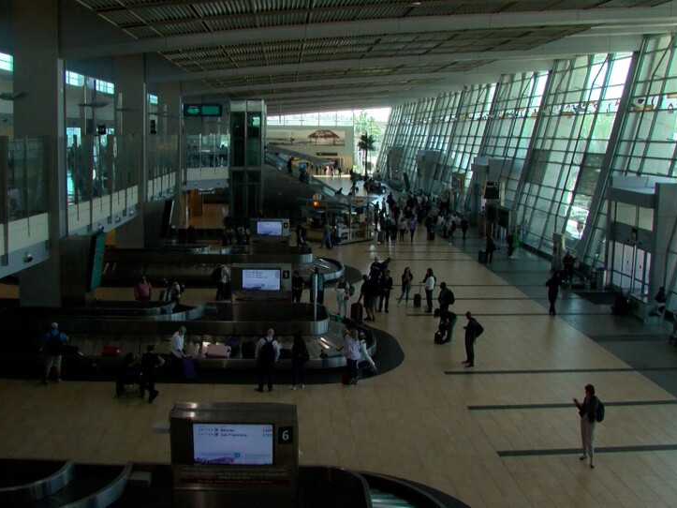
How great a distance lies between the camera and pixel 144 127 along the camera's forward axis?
25185 mm

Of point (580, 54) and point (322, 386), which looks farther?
point (580, 54)

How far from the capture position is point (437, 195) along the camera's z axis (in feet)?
167

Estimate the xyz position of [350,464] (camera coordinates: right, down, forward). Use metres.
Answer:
(0.16, 2.68, 9.70)

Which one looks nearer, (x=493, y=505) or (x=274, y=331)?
(x=493, y=505)

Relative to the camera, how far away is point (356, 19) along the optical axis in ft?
59.6

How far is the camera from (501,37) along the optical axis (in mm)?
22593

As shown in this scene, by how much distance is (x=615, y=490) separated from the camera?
9.16 m

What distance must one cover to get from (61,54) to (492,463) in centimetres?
1131

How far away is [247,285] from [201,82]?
19.1m

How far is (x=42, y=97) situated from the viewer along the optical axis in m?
14.9

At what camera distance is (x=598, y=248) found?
24865 millimetres

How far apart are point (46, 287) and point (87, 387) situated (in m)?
3.89

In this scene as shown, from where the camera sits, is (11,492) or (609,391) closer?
(11,492)

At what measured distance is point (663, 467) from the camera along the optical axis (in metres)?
9.92

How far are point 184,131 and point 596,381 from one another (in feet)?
116

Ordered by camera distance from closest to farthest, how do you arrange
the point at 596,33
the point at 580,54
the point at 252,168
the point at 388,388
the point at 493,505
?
the point at 493,505
the point at 388,388
the point at 596,33
the point at 580,54
the point at 252,168

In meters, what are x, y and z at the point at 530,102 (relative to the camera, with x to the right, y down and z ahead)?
(9.40, -7.40, 37.22)

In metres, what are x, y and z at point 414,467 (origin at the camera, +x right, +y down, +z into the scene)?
(0.96, 2.70, 9.64)

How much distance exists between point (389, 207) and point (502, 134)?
294 inches

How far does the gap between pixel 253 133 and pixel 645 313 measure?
94.6ft

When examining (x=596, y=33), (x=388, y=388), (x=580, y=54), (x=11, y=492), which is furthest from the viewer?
(x=580, y=54)

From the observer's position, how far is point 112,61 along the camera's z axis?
26789 mm
